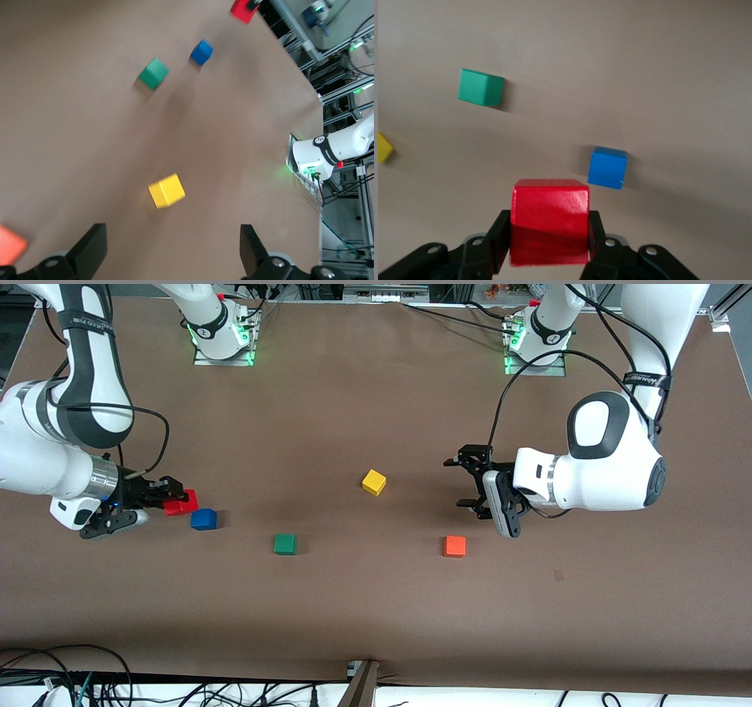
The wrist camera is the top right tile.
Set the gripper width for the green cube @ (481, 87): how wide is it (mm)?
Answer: 48
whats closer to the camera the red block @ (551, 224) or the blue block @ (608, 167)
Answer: red block
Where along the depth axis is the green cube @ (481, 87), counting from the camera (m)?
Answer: 0.345
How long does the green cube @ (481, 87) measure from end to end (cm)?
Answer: 7.0
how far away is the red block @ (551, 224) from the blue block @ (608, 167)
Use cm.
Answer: 19.6
